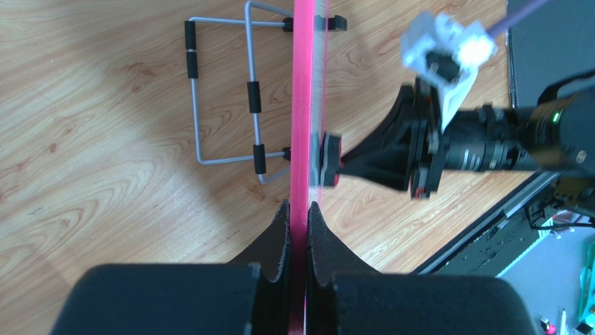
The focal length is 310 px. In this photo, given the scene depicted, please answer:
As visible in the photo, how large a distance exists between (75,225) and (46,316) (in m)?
0.108

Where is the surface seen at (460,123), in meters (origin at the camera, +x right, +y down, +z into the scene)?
(0.136, -0.037, 0.251)

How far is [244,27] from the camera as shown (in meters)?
0.335

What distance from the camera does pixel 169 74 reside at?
31.9cm

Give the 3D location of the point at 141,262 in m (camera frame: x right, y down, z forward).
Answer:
(-0.181, 0.110, 0.352)

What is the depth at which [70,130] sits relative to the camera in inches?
11.74

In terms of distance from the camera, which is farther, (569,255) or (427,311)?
(569,255)

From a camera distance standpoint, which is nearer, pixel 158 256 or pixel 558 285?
pixel 158 256

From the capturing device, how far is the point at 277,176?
390 mm

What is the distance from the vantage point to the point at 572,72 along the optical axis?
0.540 metres

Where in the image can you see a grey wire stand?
(229, 96)

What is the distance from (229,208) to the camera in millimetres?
376

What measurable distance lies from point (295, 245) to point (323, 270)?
0.032 m

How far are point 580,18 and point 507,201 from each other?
34.1cm

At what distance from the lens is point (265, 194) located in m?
0.390

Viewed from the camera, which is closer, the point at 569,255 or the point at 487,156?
the point at 487,156

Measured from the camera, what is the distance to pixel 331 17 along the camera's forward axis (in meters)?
0.367

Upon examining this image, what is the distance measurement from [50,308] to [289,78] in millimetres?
369
